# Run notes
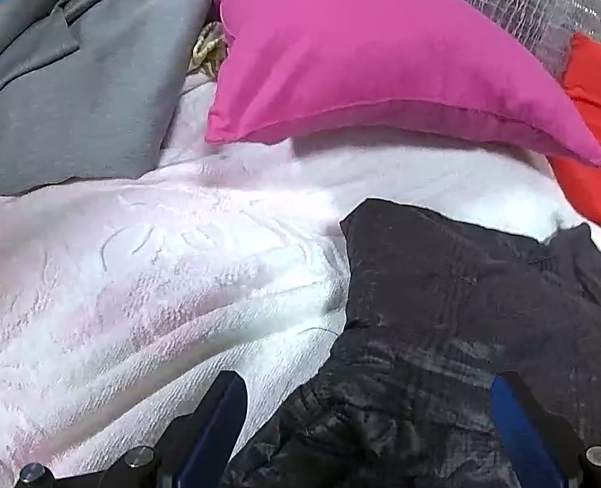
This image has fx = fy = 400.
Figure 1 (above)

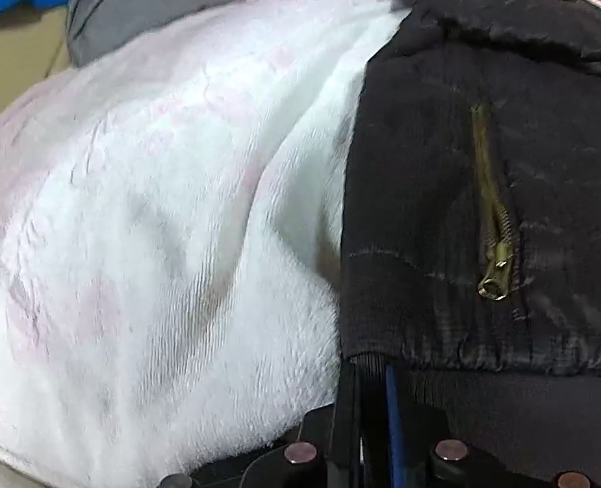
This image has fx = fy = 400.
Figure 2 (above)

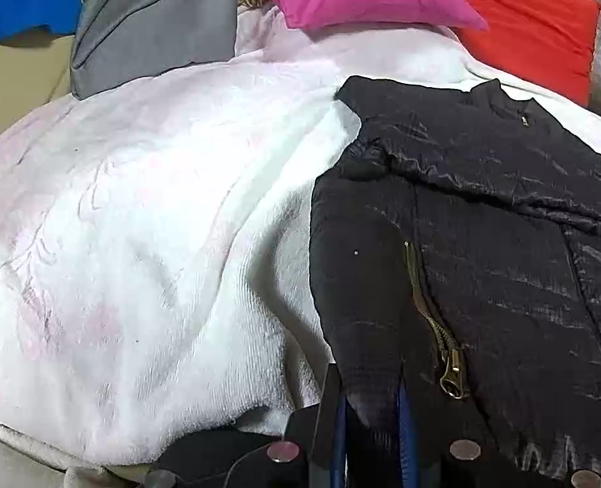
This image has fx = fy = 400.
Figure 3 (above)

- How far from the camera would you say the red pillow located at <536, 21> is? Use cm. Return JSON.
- {"answer_cm": 77.3}
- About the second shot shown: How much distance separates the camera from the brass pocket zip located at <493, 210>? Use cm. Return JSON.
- {"answer_cm": 17.2}
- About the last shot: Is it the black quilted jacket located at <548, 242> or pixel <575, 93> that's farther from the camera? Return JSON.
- {"answer": "pixel <575, 93>"}
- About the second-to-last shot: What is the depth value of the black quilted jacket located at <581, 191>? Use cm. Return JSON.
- {"answer_cm": 17.5}
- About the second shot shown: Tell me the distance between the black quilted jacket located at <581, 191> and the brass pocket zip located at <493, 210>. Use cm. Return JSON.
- {"answer_cm": 6.0}
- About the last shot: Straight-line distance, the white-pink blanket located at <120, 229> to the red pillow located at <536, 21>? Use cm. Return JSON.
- {"answer_cm": 102.3}
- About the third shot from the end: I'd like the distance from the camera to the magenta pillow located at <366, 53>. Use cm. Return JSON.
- {"answer_cm": 25.5}
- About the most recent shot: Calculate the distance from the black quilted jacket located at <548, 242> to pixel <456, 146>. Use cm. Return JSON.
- {"answer_cm": 12.8}
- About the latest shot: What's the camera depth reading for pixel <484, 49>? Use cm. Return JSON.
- {"answer_cm": 78.7}
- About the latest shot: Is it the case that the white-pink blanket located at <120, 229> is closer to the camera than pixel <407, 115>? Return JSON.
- {"answer": true}
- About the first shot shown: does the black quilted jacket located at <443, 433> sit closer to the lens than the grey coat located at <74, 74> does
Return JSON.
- {"answer": true}
